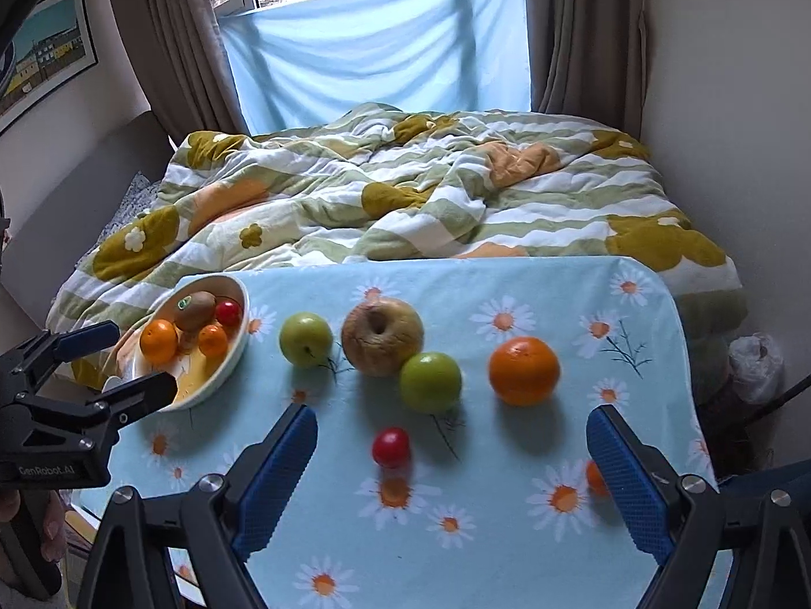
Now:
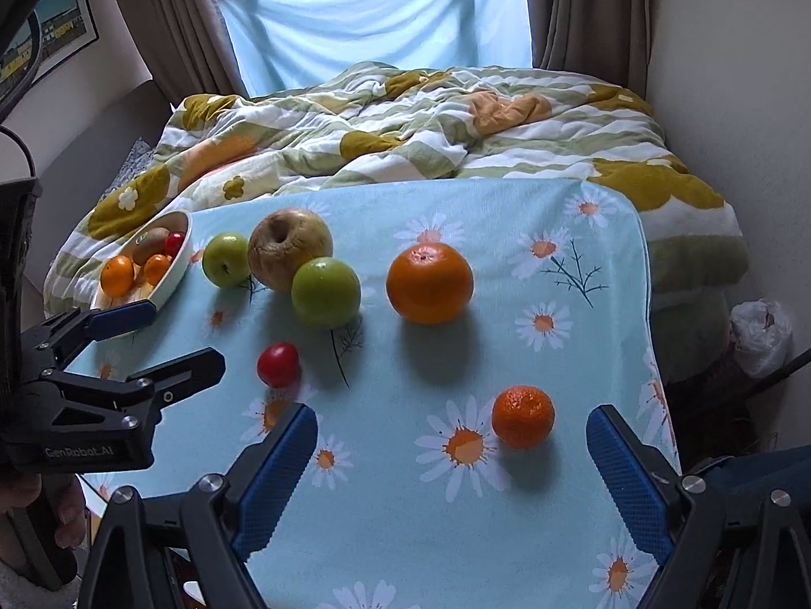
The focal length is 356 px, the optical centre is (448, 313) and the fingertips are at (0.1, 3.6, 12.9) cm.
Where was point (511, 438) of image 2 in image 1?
[597, 488]
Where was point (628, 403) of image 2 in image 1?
[678, 452]
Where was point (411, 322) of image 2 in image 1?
[507, 404]
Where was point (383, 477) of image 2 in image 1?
[503, 532]
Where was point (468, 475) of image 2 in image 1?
[569, 520]
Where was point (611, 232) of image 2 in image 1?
[650, 310]
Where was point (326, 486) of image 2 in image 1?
[455, 546]
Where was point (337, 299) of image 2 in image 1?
[445, 390]
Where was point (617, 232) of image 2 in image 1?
[655, 311]
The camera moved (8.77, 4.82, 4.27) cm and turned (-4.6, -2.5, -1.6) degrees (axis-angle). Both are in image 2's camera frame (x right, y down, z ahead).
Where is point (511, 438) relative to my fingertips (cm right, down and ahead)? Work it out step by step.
Same point in image 1: (597, 488)
Lens distortion: too large to triangulate
Depth ≈ 18.5 cm
Right of the camera ≈ 3.4 cm
Down from the camera ≈ 6.9 cm
From the fingertips = (right, down, depth) − fingertips = (3.4, 6.9, 18.5) − (0.1, 3.6, 12.9) = (3.3, 3.3, 5.6) cm
Would closing now pinch that exact spot? no
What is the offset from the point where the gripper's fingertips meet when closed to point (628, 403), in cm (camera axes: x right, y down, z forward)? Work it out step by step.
Same point in image 1: (678, 452)
Lens distortion: too large to triangulate
Depth ≈ 18.7 cm
Right of the camera ≈ 10.7 cm
Down from the camera ≈ 5.4 cm
From the fingertips = (right, down, depth) − fingertips = (10.7, 5.4, 18.7) − (0.1, 3.6, 12.9) = (10.6, 1.8, 5.8) cm
Would closing now pinch that exact spot? no
